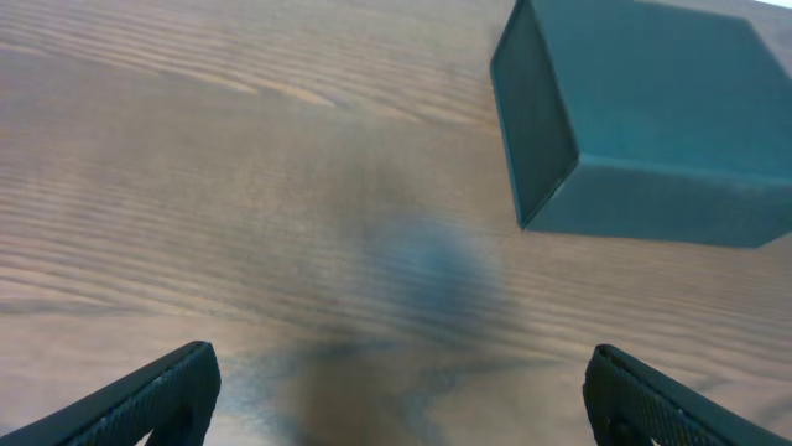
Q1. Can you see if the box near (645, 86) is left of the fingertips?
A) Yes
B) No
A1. B)

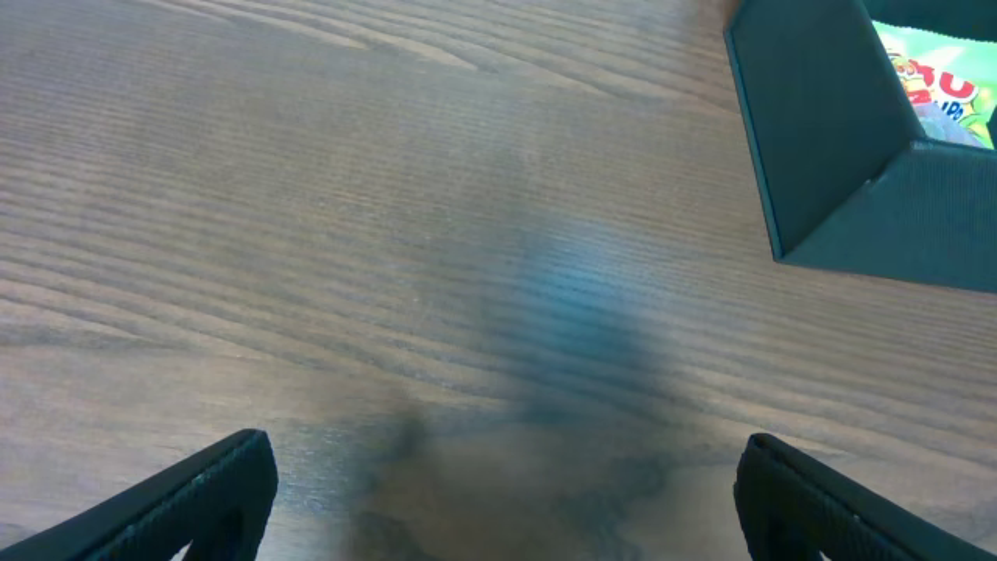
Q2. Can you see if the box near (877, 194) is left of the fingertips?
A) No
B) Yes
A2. A)

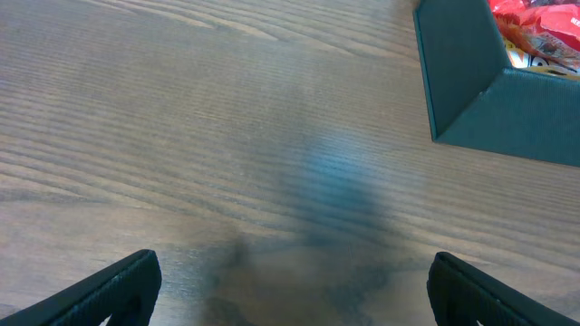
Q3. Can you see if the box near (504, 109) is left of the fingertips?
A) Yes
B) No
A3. B)

